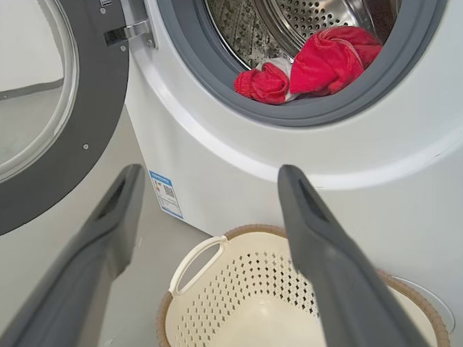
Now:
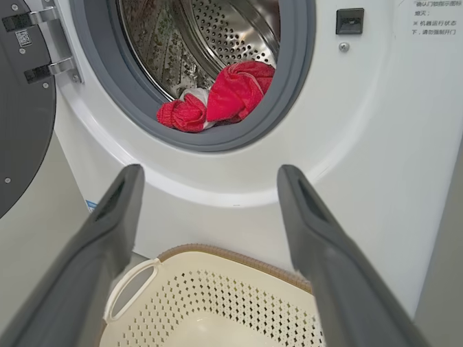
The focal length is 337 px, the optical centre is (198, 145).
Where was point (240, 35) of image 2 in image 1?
[320, 3]
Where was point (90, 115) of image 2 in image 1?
[161, 83]
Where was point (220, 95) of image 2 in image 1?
[307, 64]
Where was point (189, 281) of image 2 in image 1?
[255, 262]
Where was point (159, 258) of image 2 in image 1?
[226, 235]
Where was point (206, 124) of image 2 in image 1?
[288, 96]
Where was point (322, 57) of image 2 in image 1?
[456, 16]
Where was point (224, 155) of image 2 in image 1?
[309, 131]
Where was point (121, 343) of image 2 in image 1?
[185, 318]
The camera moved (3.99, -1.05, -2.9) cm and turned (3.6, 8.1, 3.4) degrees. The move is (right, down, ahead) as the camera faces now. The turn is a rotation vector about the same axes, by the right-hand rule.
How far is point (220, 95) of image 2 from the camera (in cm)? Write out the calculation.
Same point in image 1: (307, 64)
Lens distortion: small
Corrected for the turn = (307, 64) rotated by (-3.6, -8.1, -3.4) degrees = (251, 84)
Shift in x = 251 - 220 = 31 px
Pixels from centre = 251 - 198 = 53 px
Depth = (focal length * move right - pixels from centre * move ahead) / shift = (337 * 3.99 - 53 * (-2.9)) / 31 = (1344.63 - (-153.7)) / 31 = 1498.33 / 31 = 48.3 cm
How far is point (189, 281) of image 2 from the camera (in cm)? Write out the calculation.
Same point in image 1: (255, 262)
Lens distortion: small
Corrected for the turn = (255, 262) rotated by (-3.6, -8.1, -3.4) degrees = (215, 282)
Shift in x = 215 - 189 = 26 px
Pixels from centre = 215 - 198 = 17 px
Depth = (focal length * move right - pixels from centre * move ahead) / shift = (337 * 3.99 - 17 * (-2.9)) / 26 = (1344.63 - (-49.3)) / 26 = 1393.93 / 26 = 53.6 cm
